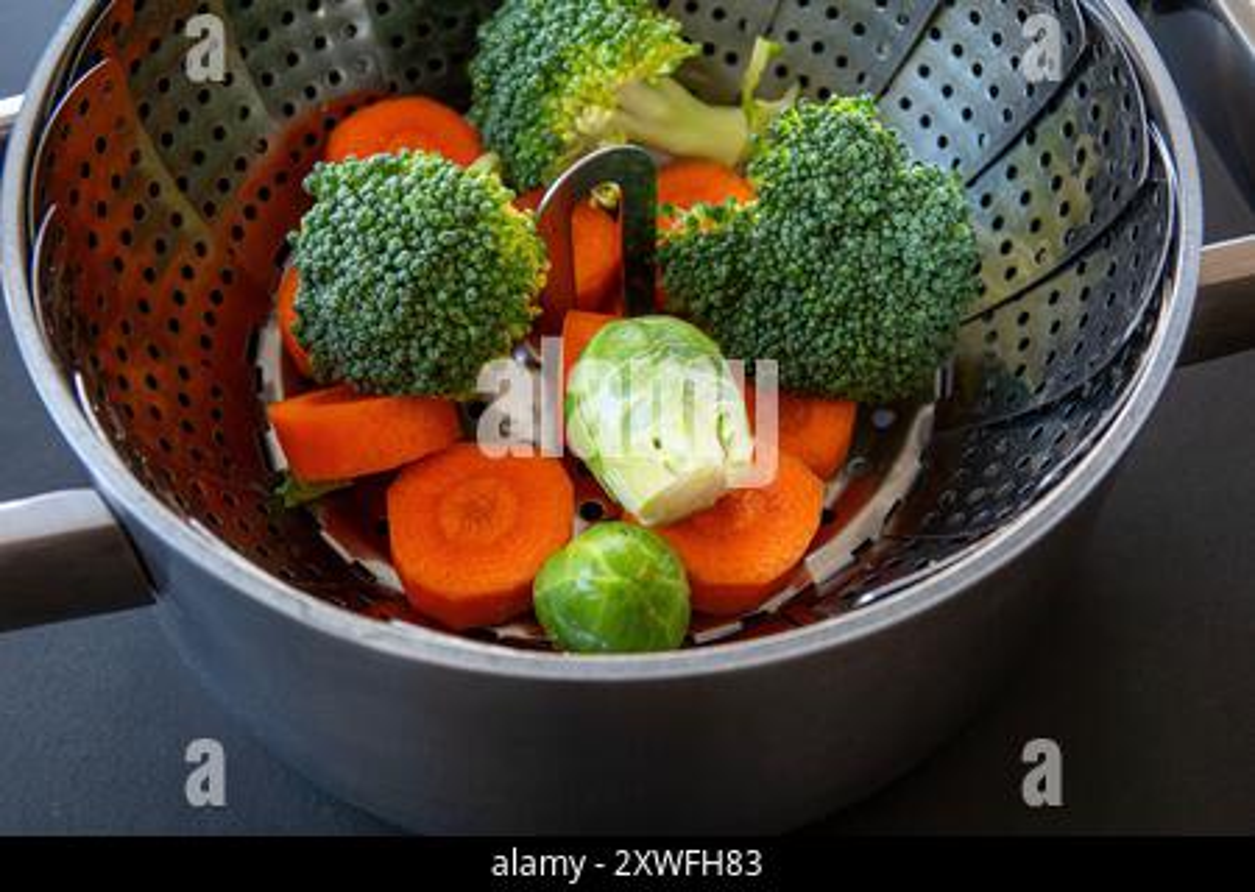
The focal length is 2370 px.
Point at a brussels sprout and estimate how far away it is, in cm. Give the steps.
Position in the image: (659, 419)
Edge pixels: (614, 324), (698, 511)
Size in the image = √((698 − 614)² + (511 − 324)²) = 205 px
Physical size ≈ 3.9 cm
Distance = focal length × physical size / size in the image = 2370 × 3.9 / 205 = 45.1 cm
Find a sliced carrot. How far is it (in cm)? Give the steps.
Position in the image: (361, 433)
Edge pixels: (280, 439), (458, 427)
Size in the image = √((458 − 280)² + (439 − 427)²) = 178 px
Physical size ≈ 3.5 cm
Distance = focal length × physical size / size in the image = 2370 × 3.5 / 178 = 46.6 cm
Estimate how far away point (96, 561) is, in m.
0.406
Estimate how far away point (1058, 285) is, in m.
0.477
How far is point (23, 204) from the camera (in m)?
0.423
